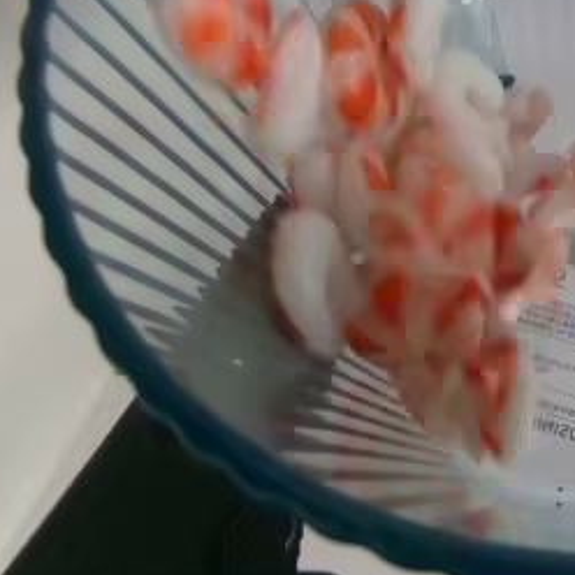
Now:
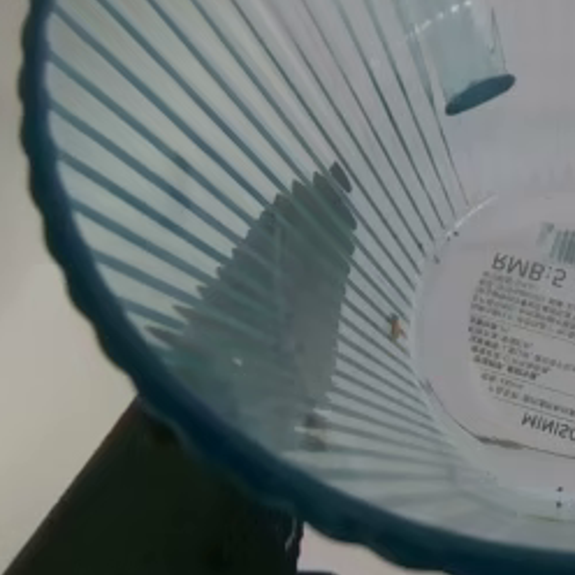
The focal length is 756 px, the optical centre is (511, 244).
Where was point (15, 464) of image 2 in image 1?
out of view
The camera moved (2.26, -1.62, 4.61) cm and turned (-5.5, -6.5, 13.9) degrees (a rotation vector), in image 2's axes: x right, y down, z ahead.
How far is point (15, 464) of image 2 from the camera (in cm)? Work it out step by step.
Same point in image 1: out of view, so can't triangulate
Depth by eye ≈ 30.6 cm
